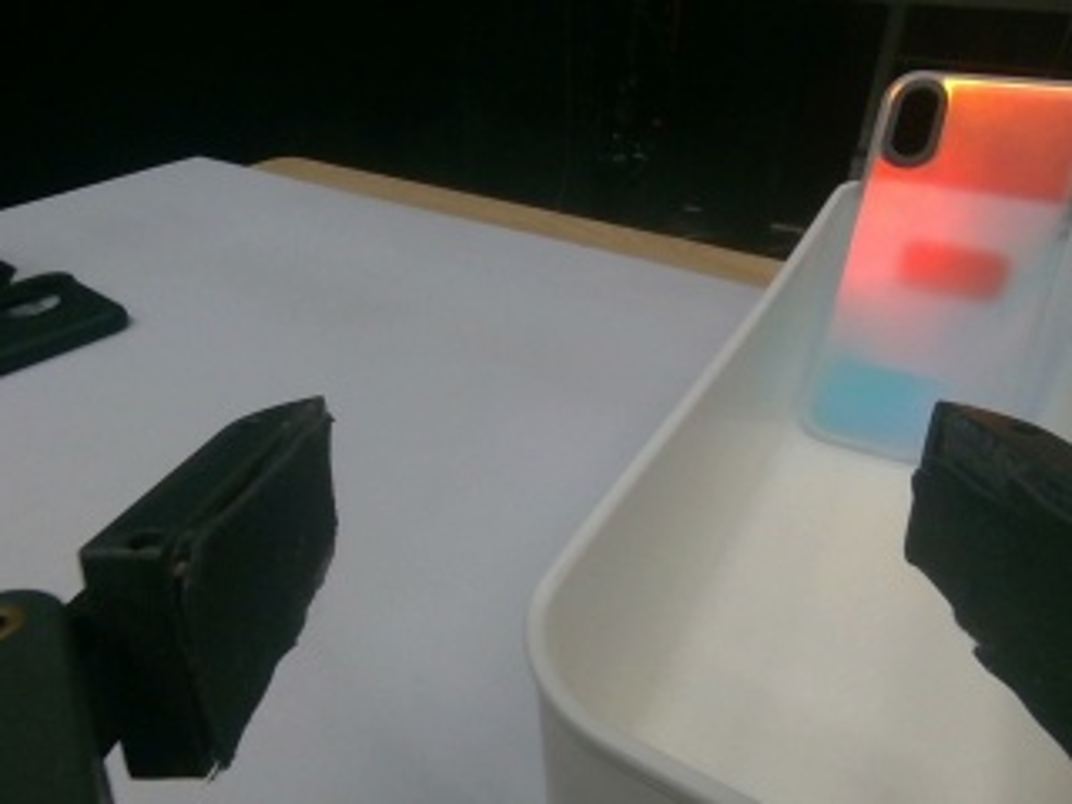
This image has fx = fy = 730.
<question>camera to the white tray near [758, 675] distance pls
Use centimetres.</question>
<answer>~21.0 centimetres</answer>
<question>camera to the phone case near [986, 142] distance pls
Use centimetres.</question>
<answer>~26.6 centimetres</answer>
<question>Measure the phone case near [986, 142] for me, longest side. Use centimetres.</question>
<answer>~14.3 centimetres</answer>
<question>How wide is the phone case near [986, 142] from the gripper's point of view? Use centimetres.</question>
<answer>~7.4 centimetres</answer>
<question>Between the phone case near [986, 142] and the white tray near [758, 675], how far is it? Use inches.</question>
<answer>~8.2 inches</answer>
